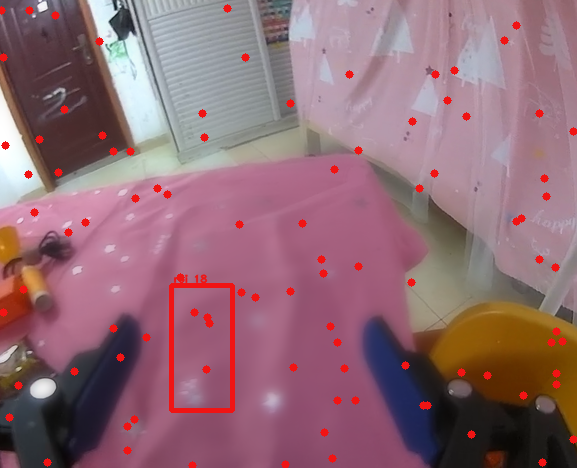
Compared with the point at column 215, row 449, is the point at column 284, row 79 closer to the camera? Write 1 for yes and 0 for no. 0
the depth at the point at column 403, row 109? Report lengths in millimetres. 1128 mm
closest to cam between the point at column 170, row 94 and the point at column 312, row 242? the point at column 312, row 242
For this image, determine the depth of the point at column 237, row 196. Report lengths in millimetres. 280 mm
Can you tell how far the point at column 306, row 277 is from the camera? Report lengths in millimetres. 199 mm
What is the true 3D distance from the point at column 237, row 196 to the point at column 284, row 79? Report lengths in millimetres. 2219 mm
